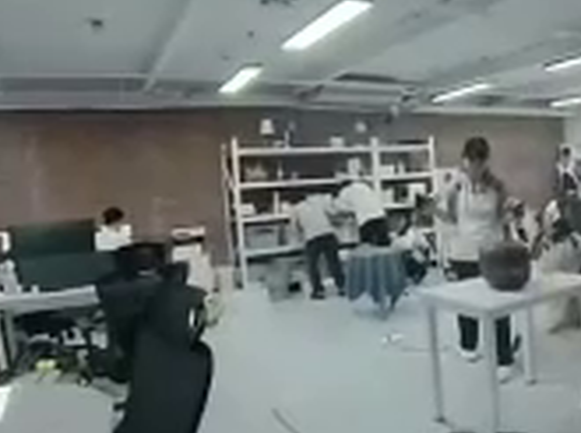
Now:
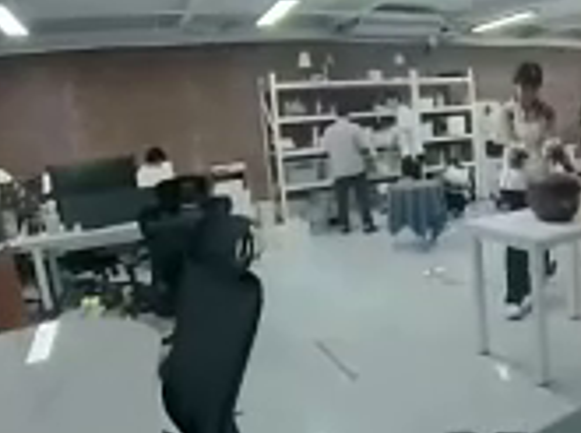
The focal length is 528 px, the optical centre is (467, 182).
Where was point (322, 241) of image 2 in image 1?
[280, 306]
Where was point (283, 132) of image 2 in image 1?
[244, 197]
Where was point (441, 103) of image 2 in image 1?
[402, 170]
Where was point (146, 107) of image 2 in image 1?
[108, 168]
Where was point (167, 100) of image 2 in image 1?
[129, 161]
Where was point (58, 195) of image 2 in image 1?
[16, 255]
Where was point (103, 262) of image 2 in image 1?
[59, 324]
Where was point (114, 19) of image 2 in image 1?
[80, 81]
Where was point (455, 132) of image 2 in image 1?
[416, 198]
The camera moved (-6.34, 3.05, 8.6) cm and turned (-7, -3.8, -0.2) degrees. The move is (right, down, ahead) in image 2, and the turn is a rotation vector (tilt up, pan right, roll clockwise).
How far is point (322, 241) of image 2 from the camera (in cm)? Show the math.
Match in image 1: (280, 306)
Lens distortion: too large to triangulate
Depth ≈ 556.8 cm
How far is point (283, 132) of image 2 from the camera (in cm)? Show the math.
Match in image 1: (244, 197)
Lens distortion: too large to triangulate
Depth ≈ 516.6 cm
